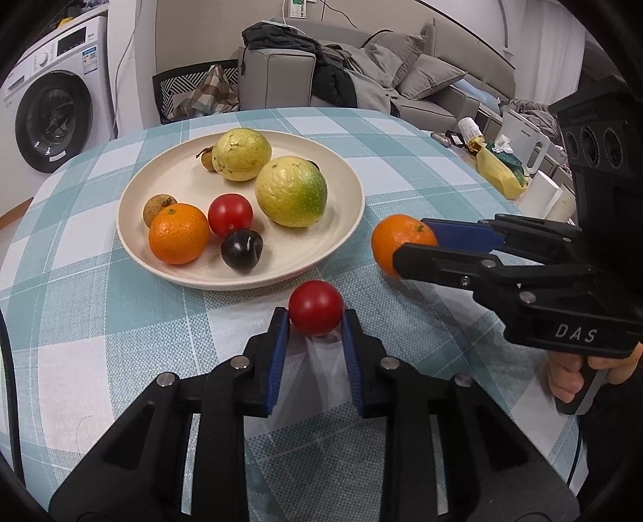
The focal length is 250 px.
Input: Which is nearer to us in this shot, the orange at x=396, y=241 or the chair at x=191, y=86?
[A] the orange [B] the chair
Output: A
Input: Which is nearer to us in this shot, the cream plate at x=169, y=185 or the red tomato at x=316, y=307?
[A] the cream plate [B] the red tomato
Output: B
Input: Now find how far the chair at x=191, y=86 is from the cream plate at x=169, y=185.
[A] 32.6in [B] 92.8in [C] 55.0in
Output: C
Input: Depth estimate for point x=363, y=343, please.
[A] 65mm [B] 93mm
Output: B
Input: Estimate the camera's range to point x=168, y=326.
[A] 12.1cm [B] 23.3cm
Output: A
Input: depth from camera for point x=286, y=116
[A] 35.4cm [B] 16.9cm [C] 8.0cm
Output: A
